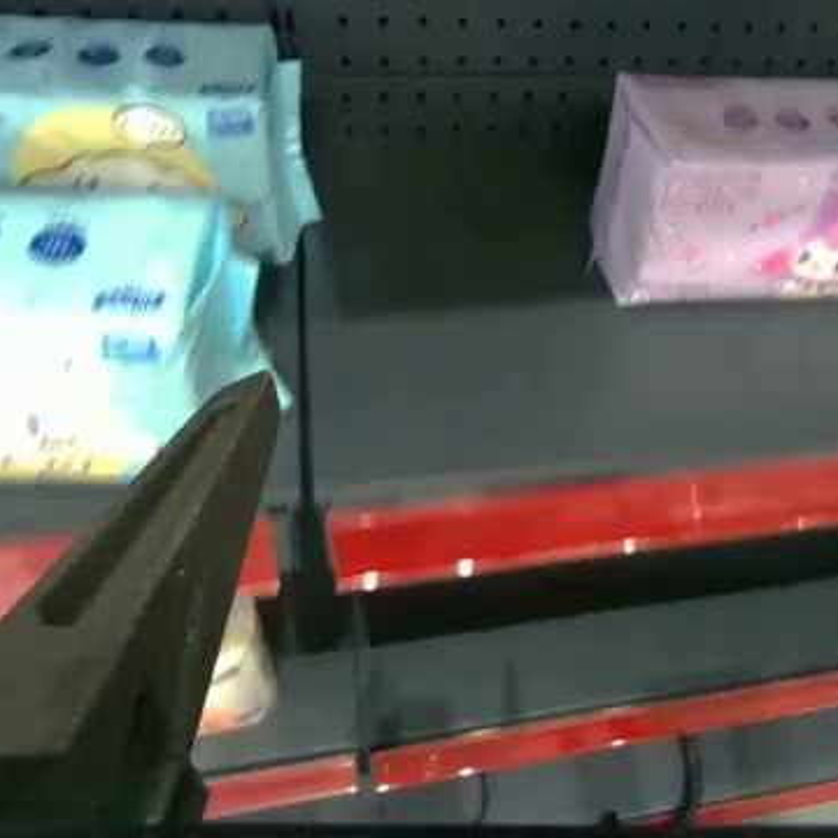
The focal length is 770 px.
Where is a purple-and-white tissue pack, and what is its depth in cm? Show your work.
Pixel: (790, 189)
Edges: (798, 296), (803, 79)
Apparent span = sqrt((803 - 798)**2 + (296 - 79)**2) = 217 px
Real span ~ 12.2 cm
Distance from the camera = focal length * real span / apparent span = 770 * 12.2 / 217 = 43.3 cm
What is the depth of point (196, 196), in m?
0.331
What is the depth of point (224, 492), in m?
0.105
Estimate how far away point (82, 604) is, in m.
0.086
